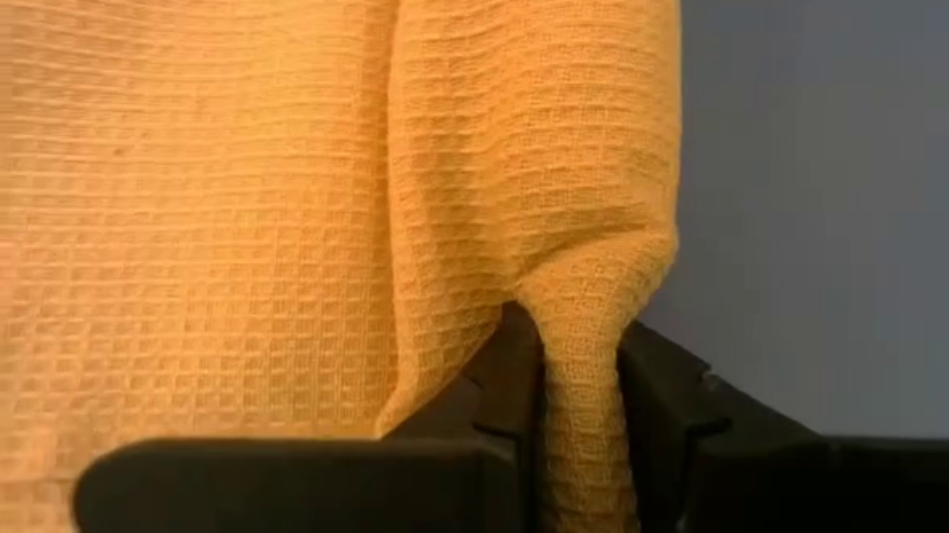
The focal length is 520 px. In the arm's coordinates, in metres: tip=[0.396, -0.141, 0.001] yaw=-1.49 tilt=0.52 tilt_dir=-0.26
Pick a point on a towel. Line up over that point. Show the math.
Towel: pixel (582, 328)
Where the gripper would land: (563, 340)
Offset right in the picture ~ -0.005 m (as if seen from straight overhead; perspective puts the point's pixel right of the landing spot)
Offset up in the picture ~ 0.002 m
Picture right, in the arm's axes = (cos(yaw), sin(yaw)) = (cos(-1.49), sin(-1.49)) = (0.081, -0.997)
Picture up, in the arm's axes = (-sin(yaw), cos(yaw)) = (0.997, 0.081)
Move = offset right * picture right + offset up * picture up = -0.005 * (0.081, -0.997) + 0.002 * (0.997, 0.081) = (0.002, 0.005) m
New position = tip + move = (0.396, -0.141) + (0.002, 0.005) = (0.398, -0.136) m
Length of the move = sqrt(0.002**2 + 0.005**2) = 0.005 m
Lined up before moving (within 0.02 m)? 0.005 < 0.02, so yes
